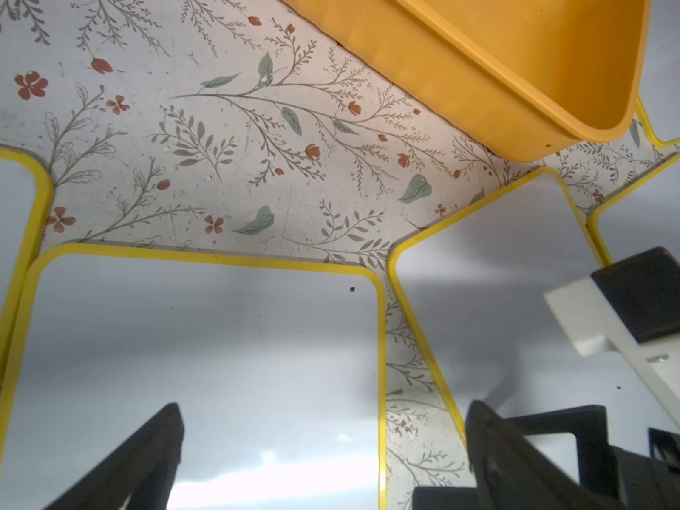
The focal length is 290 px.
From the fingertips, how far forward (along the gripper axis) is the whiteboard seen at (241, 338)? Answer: 3.0 in or so.
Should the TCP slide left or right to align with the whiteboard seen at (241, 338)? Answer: I'm going with left.
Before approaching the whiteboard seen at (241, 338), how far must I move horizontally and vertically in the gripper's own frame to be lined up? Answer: It's 2.0 in to the left and 1.5 in down.
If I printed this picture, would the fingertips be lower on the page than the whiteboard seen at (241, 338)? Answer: Yes.
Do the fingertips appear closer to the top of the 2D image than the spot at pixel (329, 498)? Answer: Yes.
